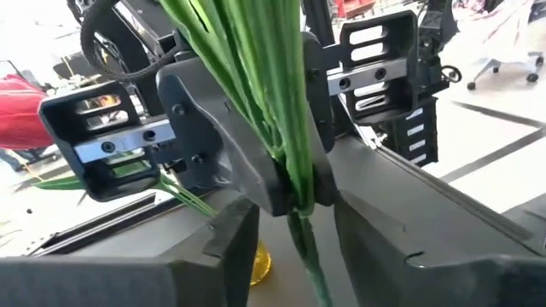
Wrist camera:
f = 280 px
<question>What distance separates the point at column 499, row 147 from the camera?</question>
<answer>It's roughly 164 cm from the lens.</answer>
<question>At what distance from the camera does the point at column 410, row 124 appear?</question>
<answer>The depth is 66 cm.</answer>
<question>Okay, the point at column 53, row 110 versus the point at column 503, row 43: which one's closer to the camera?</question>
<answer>Pretty sure it's the point at column 53, row 110.</answer>
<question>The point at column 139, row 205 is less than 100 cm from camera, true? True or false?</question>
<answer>true</answer>
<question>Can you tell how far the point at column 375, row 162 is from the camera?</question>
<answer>Close to 50 cm.</answer>
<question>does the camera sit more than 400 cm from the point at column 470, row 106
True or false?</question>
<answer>false</answer>
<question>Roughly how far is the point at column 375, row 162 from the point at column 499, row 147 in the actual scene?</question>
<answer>Straight line: 164 cm.</answer>
